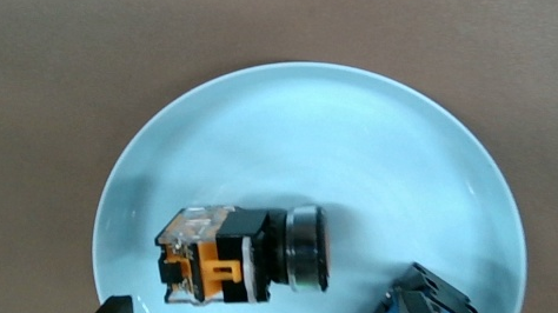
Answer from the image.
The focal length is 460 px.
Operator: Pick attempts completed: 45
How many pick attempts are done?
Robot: 45 attempts
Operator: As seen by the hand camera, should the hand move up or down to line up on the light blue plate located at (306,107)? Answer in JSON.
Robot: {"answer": "up"}
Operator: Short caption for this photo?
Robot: Push-button switch on a pale plate
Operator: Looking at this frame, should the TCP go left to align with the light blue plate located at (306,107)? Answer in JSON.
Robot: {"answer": false}
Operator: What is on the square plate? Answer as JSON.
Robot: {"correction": "the plate is round, not square", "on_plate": "a black and orange switch"}
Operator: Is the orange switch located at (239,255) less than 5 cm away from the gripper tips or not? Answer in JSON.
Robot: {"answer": true}
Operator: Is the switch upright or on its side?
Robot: It is lying on its side.
